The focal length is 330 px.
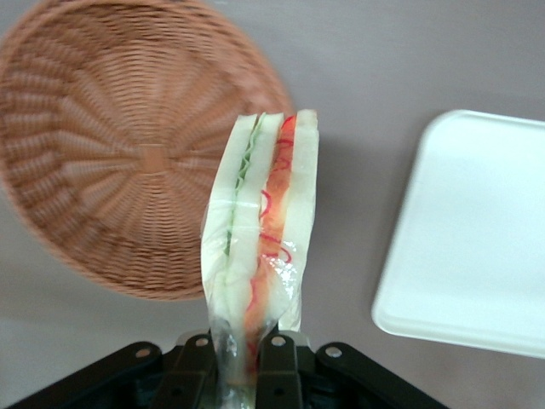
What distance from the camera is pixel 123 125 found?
13.03 inches

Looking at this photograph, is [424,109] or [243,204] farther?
[424,109]

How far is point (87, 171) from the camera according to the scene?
0.351 m

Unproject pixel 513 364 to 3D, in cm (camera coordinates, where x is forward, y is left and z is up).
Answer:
(41.8, -30.3, -19.8)

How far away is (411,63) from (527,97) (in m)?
0.114

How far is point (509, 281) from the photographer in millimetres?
377

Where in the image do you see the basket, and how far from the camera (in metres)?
(119, 145), 0.338 metres

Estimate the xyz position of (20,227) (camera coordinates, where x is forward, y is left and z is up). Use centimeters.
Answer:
(39.7, 30.9, -2.3)

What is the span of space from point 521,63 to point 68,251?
479mm

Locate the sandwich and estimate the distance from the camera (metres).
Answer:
(262, 232), 0.142 metres

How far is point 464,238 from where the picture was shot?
1.187ft

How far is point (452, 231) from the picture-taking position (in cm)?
36.0

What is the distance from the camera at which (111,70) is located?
31.3 cm

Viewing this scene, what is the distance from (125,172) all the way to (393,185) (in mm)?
284

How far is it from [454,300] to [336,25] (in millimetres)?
330

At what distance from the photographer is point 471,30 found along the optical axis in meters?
0.293

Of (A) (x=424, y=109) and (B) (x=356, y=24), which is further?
(A) (x=424, y=109)

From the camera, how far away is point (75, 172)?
353 millimetres

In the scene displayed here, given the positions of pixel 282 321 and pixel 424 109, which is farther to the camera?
pixel 424 109
